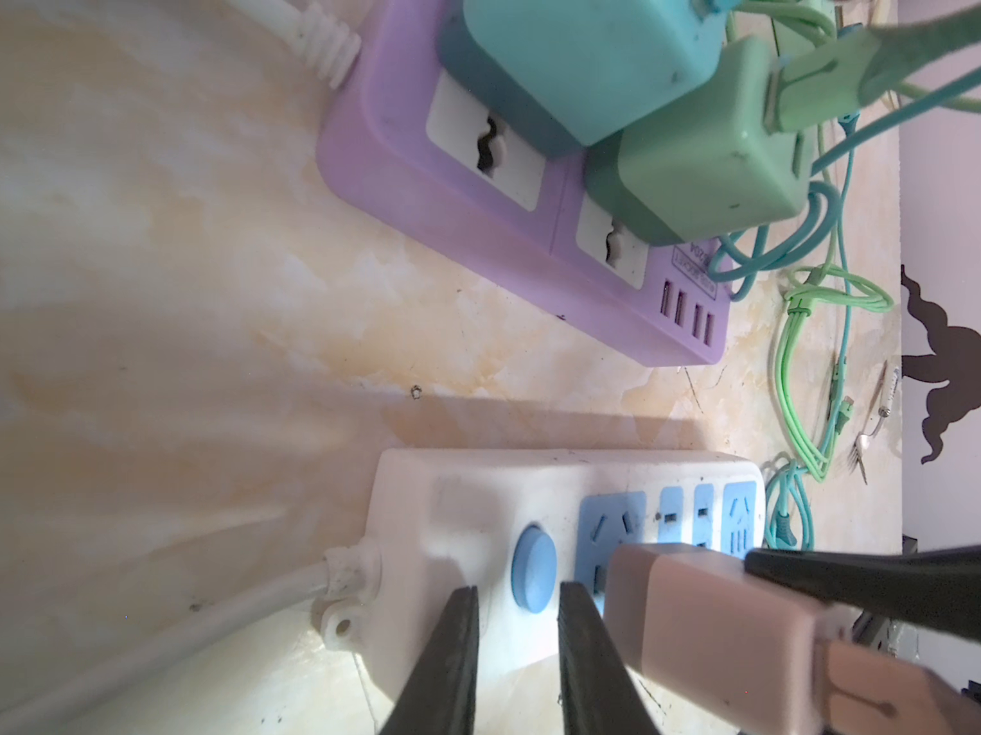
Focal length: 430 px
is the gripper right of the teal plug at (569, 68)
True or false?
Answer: False
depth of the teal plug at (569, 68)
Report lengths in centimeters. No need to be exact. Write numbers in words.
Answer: Nine centimetres
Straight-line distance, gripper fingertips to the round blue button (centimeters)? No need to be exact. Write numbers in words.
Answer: Two centimetres
